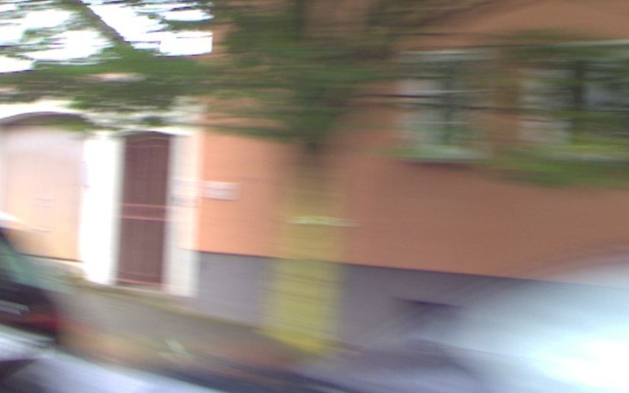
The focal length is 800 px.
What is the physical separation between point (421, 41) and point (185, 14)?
162 cm

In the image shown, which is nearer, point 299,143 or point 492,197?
point 299,143

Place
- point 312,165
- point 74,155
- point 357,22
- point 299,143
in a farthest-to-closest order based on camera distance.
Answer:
point 74,155 > point 312,165 > point 299,143 > point 357,22

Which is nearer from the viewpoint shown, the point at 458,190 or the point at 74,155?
the point at 458,190

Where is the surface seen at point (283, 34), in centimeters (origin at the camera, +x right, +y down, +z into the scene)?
(-24, -117, 601)

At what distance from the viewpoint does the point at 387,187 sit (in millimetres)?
9021

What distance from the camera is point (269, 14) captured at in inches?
193

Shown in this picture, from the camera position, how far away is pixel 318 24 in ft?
17.5

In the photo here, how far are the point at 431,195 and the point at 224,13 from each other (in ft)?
14.3

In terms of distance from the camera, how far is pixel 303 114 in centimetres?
531

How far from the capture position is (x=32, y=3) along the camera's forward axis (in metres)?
5.86

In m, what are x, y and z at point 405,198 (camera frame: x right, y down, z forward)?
(1.01, 0.02, 8.93)

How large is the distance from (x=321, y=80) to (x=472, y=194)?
12.0ft

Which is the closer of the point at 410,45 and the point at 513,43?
the point at 513,43

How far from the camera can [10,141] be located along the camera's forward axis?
42.2 feet

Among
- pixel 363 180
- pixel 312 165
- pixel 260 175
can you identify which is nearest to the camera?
pixel 312 165

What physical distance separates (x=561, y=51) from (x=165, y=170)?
6.74 meters

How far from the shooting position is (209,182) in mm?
10108

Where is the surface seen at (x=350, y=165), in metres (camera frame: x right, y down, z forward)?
(0.40, -0.34, 9.24)

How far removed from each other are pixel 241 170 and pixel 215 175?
381 millimetres

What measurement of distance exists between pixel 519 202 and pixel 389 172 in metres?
1.48

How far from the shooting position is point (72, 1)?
6.12 m

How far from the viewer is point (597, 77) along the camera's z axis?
218 inches
